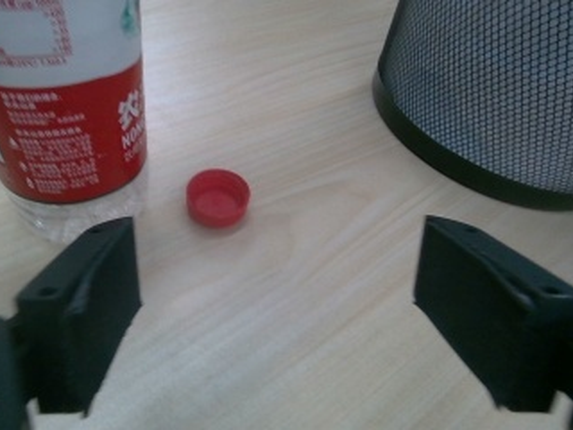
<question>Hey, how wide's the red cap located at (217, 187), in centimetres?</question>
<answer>Maybe 3.2 centimeters.</answer>
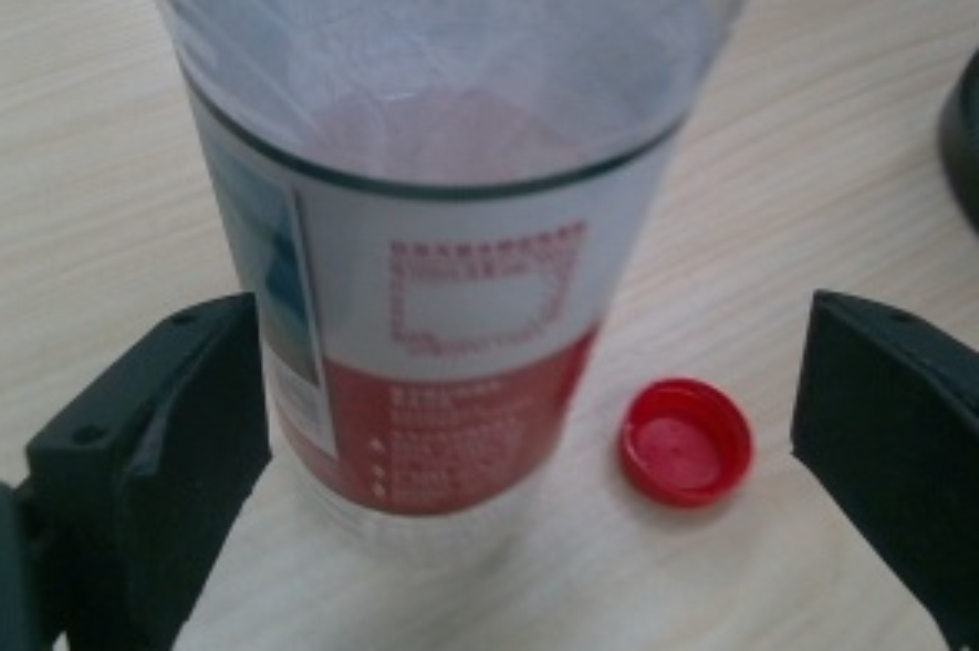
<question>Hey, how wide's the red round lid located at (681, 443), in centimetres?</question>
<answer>Maybe 3.2 centimeters.</answer>
